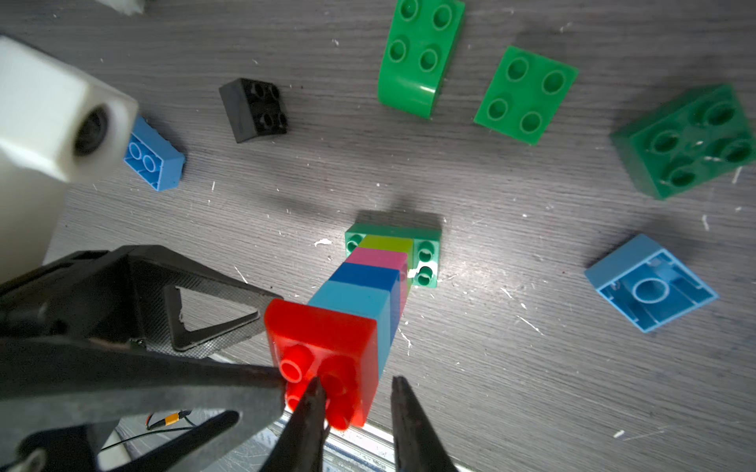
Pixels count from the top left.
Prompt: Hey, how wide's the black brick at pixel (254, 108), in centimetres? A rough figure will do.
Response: 4

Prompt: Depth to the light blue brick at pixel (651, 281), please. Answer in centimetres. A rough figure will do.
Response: 13

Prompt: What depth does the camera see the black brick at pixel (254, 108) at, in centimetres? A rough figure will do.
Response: 16

